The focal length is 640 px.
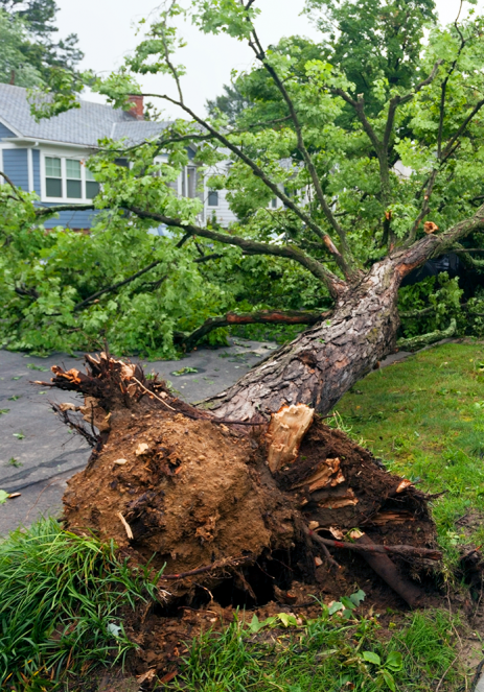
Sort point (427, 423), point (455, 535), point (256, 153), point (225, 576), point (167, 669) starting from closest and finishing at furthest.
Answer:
point (167, 669) → point (225, 576) → point (455, 535) → point (427, 423) → point (256, 153)

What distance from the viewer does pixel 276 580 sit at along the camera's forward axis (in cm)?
304

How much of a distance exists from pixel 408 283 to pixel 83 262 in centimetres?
499

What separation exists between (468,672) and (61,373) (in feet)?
7.18

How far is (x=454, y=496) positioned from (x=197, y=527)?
2050 mm

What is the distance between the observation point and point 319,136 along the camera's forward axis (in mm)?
7941

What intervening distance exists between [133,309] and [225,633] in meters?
5.50

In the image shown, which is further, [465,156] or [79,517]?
[465,156]

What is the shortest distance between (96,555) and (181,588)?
400mm

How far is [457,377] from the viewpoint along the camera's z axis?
7211mm

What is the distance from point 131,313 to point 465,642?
227 inches

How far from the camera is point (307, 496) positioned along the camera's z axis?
311 cm

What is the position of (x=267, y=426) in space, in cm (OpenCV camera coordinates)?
(13, 41, 323)

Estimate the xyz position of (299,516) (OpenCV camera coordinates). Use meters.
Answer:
(0.27, 0.80, 3.00)

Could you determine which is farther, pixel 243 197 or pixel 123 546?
pixel 243 197

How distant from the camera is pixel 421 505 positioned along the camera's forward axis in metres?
3.16

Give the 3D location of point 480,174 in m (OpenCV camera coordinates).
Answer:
(2.90, -2.09, 7.81)

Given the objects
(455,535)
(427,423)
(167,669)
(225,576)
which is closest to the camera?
(167,669)

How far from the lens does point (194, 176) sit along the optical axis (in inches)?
1107

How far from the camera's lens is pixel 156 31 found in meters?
6.90

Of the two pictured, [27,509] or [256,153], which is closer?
[27,509]

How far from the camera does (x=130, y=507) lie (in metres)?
2.64

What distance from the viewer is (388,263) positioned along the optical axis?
6.94 metres
